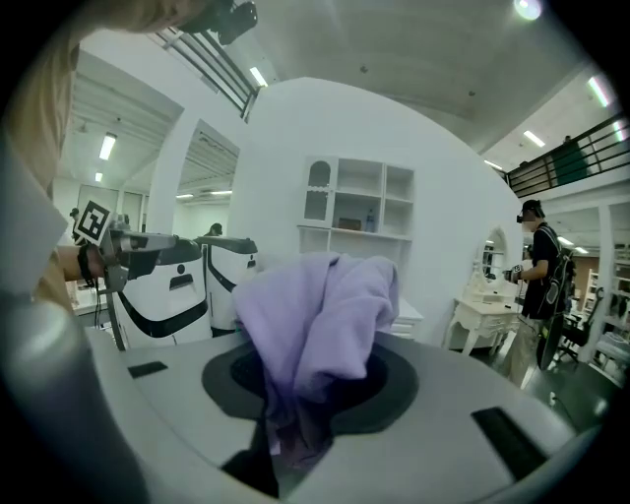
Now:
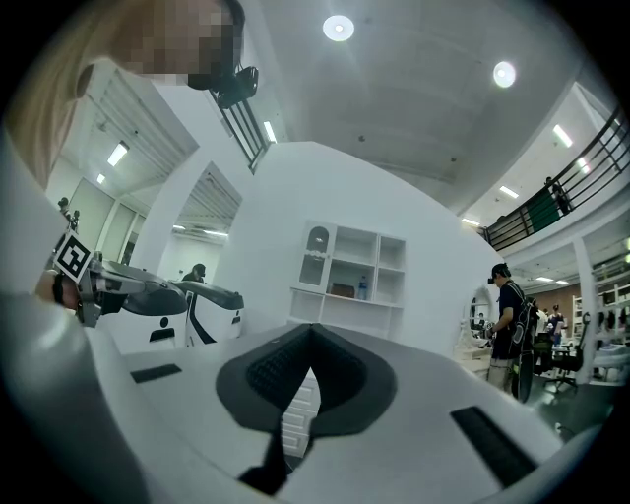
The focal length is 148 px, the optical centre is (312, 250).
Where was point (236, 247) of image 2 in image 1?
[241, 198]
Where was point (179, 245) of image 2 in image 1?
[192, 213]
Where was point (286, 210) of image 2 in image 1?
[286, 151]
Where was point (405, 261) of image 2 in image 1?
[413, 191]
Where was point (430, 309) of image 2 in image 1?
[441, 245]
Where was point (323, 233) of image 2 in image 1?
[324, 167]
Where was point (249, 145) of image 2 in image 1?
[237, 94]
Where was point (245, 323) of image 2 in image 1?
[261, 264]
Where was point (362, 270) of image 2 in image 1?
[369, 202]
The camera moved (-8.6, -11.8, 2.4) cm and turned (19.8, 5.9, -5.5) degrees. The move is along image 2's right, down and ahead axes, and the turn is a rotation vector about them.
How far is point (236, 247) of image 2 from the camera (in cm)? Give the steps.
Same point in image 1: (241, 198)
Lens distortion: small
With the camera's turn undone = (241, 198) rotated by (-19.8, -5.9, 5.5) degrees = (230, 243)
Parallax in x = 230 − 236 = -6 px, too small to triangulate
Estimated depth ≈ 186.8 cm
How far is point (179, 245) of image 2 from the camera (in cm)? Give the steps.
Same point in image 1: (192, 213)
Lens distortion: too large to triangulate
Estimated depth ≈ 596.4 cm
